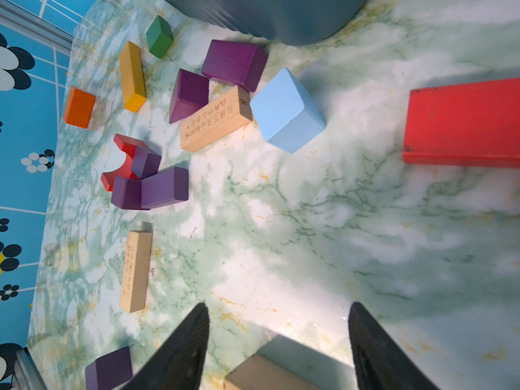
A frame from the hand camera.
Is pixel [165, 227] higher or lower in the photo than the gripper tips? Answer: Higher.
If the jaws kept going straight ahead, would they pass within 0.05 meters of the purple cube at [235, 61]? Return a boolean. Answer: False
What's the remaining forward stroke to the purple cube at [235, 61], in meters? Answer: 0.130 meters.
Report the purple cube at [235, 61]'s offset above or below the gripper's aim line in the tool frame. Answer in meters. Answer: Up: 0.096 meters.
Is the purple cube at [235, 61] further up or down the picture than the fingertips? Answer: Up.
